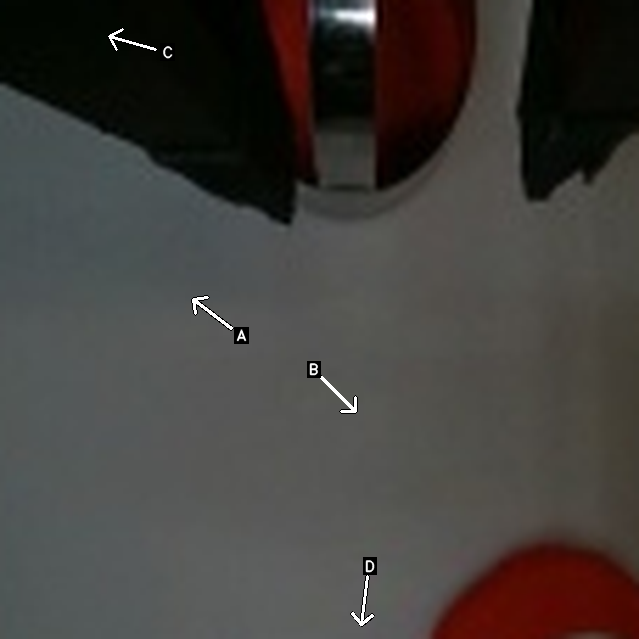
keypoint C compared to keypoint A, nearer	Keypoint C
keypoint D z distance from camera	20.4 cm
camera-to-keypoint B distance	20.4 cm
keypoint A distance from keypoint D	6.8 cm
